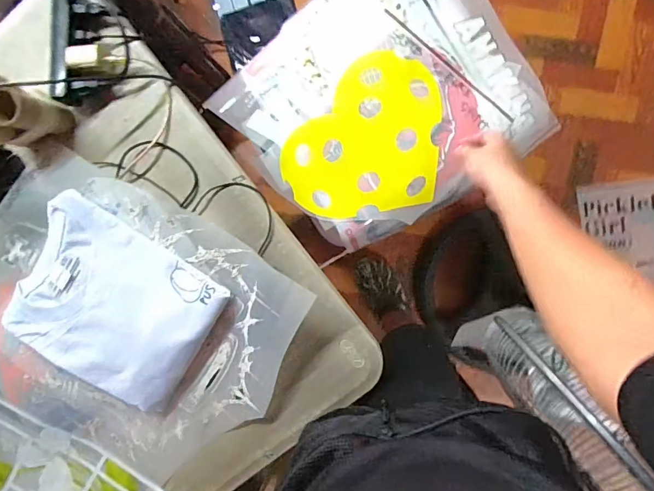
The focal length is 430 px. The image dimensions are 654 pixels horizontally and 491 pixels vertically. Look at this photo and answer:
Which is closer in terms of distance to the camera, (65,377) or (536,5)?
(65,377)

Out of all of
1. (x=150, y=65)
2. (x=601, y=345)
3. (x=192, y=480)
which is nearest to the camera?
(x=601, y=345)

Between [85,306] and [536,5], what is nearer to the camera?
[85,306]

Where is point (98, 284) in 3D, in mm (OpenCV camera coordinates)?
(-310, 52, 568)

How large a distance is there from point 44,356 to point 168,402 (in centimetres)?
18.2

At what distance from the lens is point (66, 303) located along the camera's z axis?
57.5 cm

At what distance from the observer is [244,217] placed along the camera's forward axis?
58.1 centimetres

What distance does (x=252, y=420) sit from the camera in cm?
61.1

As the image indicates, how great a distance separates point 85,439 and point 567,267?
677 mm

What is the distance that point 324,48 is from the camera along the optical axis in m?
0.67

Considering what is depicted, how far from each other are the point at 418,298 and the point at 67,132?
3.584ft

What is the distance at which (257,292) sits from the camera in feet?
1.81

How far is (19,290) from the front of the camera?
58.4cm

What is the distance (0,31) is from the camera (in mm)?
574

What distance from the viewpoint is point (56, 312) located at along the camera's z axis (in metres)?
0.57

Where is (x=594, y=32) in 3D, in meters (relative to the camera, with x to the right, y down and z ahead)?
(0.810, -0.651, 1.324)

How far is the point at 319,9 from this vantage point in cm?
68.0

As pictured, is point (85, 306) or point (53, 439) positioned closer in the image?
point (85, 306)

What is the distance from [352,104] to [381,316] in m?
0.79

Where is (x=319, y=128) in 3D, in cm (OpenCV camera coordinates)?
(-1.4, -19.0, 68.9)

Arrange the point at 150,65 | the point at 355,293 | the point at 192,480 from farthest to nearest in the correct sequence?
the point at 355,293, the point at 192,480, the point at 150,65

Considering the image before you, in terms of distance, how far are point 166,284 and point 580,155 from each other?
4.275ft

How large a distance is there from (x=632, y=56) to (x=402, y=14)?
105.4 cm
